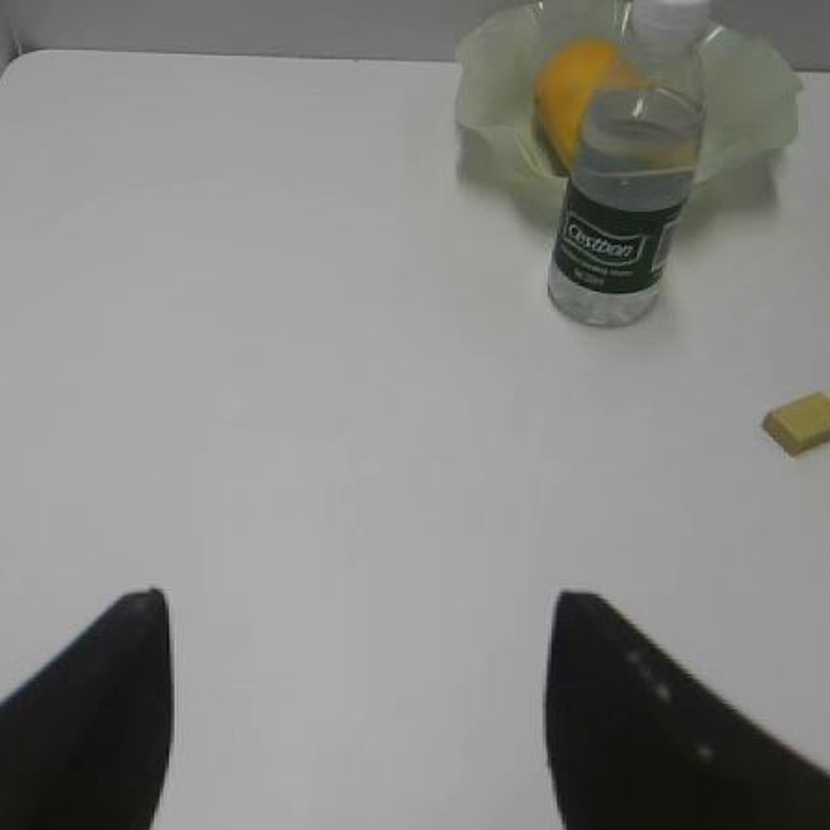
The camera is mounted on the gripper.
Question: If the yellow rectangular eraser were slid straight up to the top edge of the photo, would it still be in the left half? Format: JSON
Answer: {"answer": "no"}

Question: If you widened the canvas to add room next to the bottle at (x=630, y=181) on the side away from the yellow rectangular eraser, which edge would you extend, left or right? Format: JSON
Answer: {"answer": "left"}

Question: If this photo were turned upside down, which would then appear lower in it: the bottle at (x=630, y=181) or the yellow rectangular eraser? Format: JSON
Answer: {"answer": "the bottle"}

